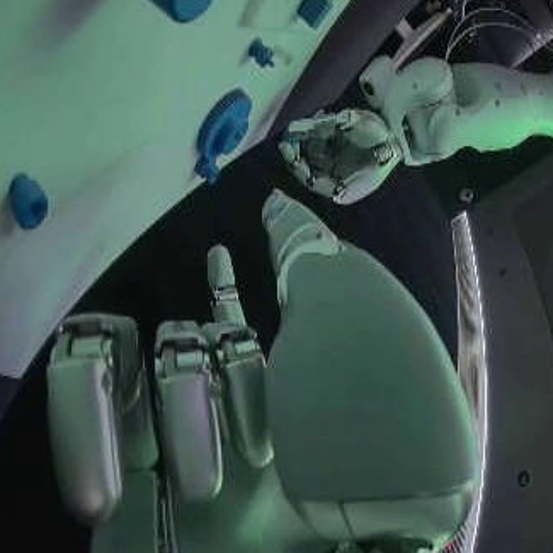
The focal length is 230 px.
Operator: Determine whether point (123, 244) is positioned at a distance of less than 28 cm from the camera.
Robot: yes
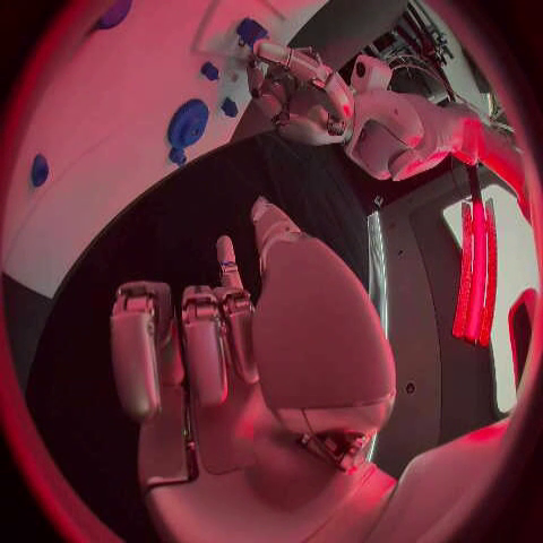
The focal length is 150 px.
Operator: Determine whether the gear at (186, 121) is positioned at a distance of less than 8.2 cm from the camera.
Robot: no
